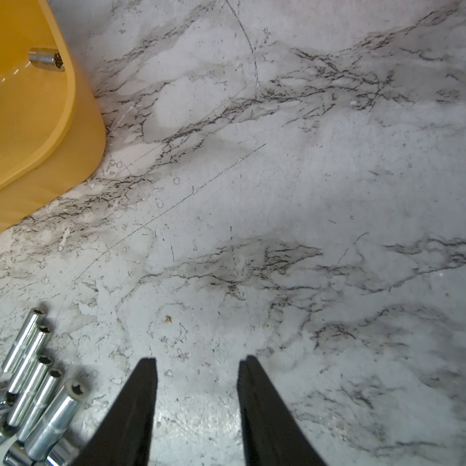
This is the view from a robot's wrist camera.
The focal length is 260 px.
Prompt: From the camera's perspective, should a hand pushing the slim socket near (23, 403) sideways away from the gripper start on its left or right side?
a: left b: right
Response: b

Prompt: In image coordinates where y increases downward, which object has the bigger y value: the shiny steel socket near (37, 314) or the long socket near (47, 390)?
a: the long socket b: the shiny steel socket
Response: a

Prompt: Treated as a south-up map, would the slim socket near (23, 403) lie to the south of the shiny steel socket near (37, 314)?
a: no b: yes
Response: a

